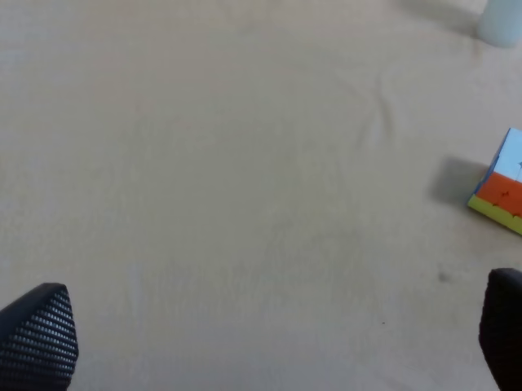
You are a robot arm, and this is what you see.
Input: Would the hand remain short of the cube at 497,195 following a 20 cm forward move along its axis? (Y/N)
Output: Y
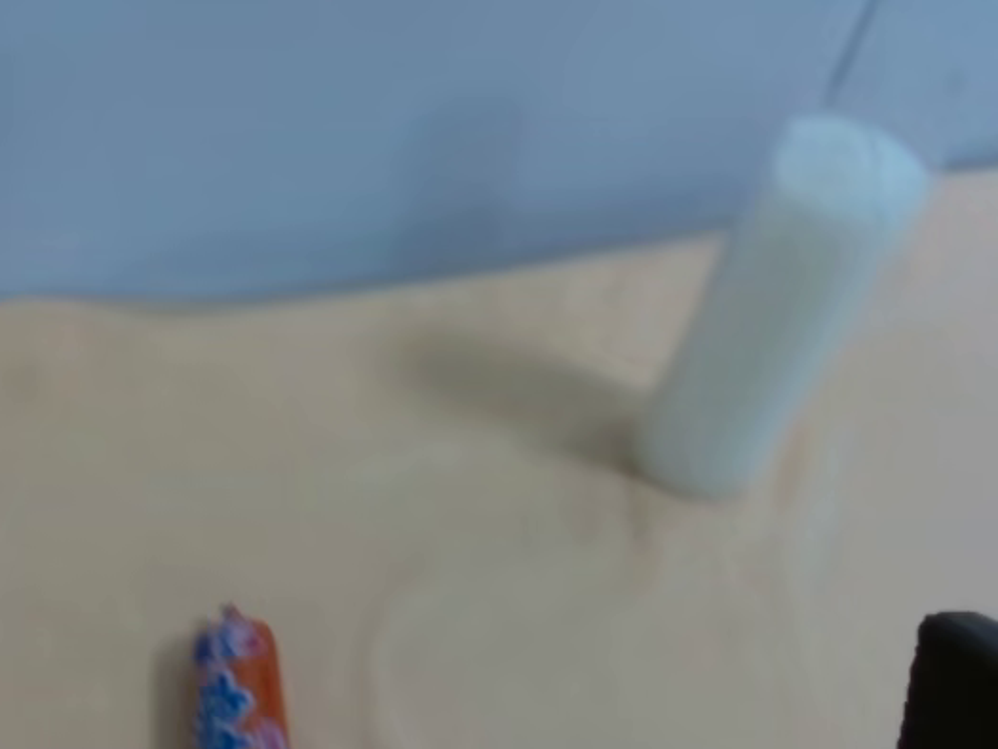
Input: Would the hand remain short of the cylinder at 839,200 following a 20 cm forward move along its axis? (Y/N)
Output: Y
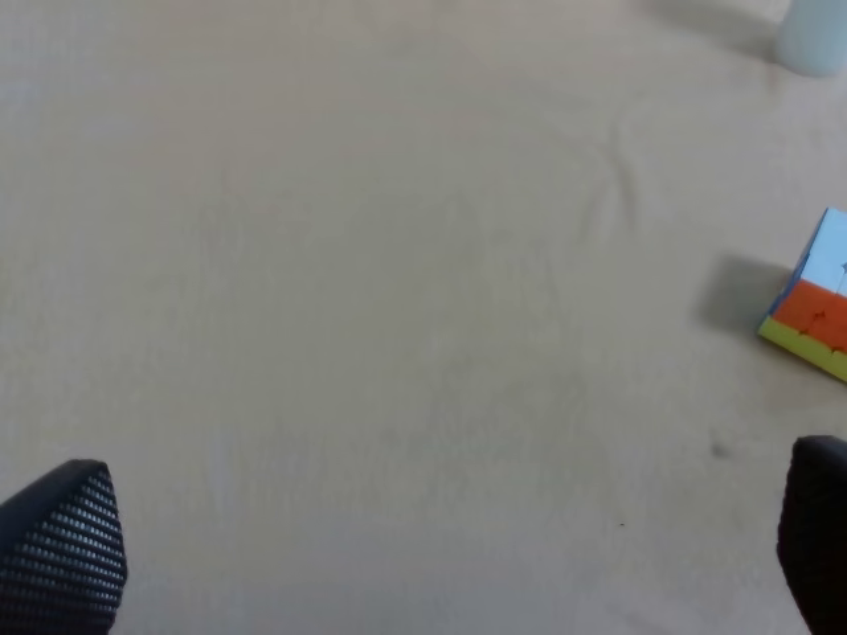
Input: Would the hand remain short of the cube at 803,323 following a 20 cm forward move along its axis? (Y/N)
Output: Y
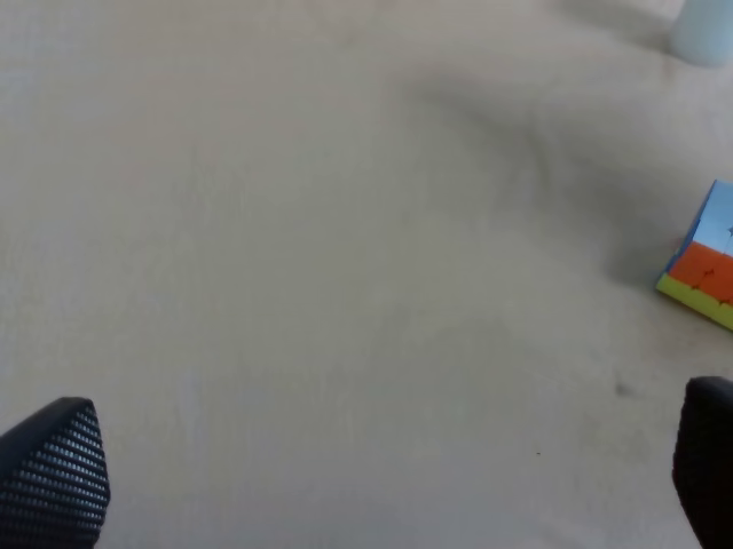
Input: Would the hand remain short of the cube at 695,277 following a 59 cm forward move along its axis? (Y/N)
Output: N
